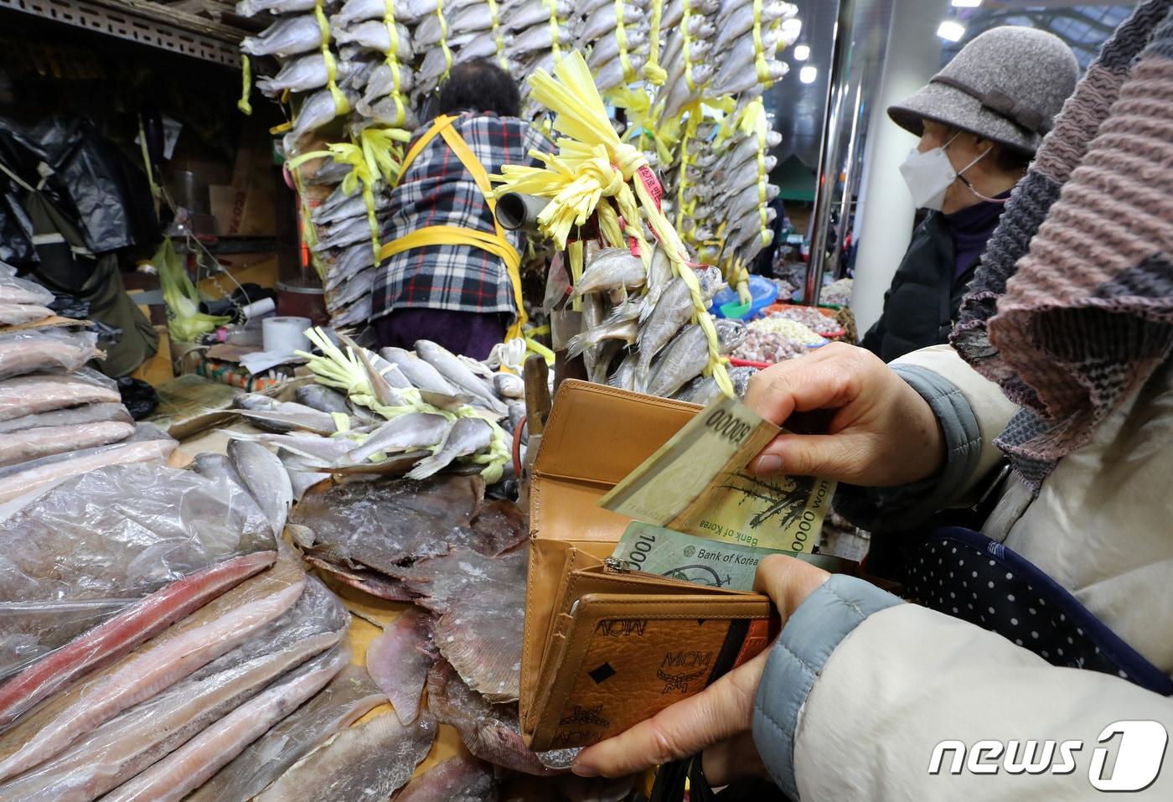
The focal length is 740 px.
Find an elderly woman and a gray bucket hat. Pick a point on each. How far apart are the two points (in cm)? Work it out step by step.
Elderly woman: at (967, 173), depth ≈ 105.4 cm
Gray bucket hat: at (999, 87), depth ≈ 99.3 cm
Offset in the image plane ≈ 9.7 cm
Depth offset = 105.4 - 99.3 = 6.1 cm
Total distance = √(offset in the image plane² + depth offset²) = √(9.7² + 6.1²) = 11.5 cm
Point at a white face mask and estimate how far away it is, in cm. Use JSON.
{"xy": [932, 175], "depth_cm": 107.7}
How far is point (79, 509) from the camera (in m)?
0.648
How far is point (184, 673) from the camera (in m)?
0.576
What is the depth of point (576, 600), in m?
0.382
